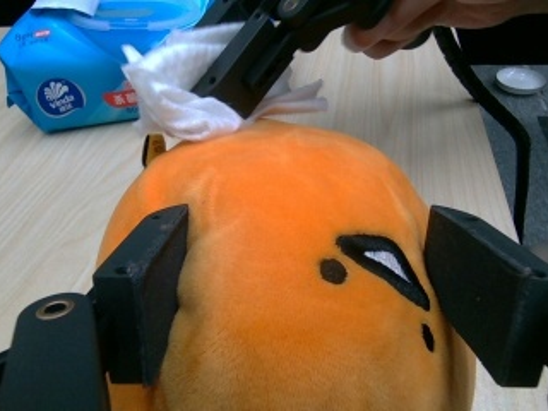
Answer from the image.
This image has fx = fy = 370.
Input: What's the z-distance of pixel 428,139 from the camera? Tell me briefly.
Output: Looking through the camera, pixel 428,139 is about 0.254 m away.
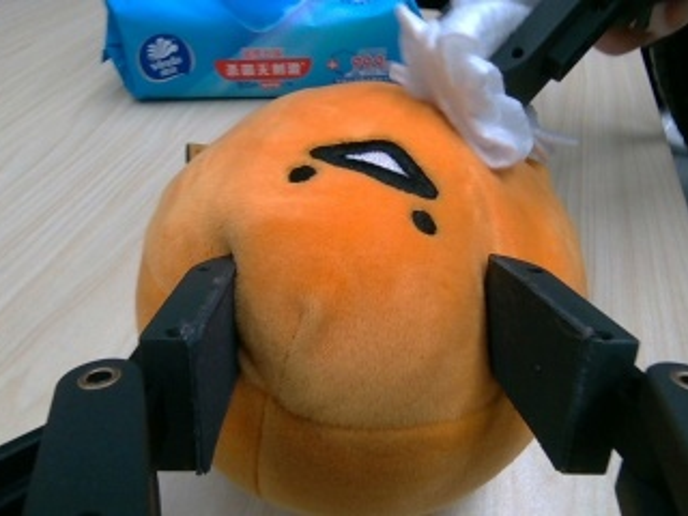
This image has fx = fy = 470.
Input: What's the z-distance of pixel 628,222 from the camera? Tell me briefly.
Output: Looking through the camera, pixel 628,222 is about 0.238 m away.
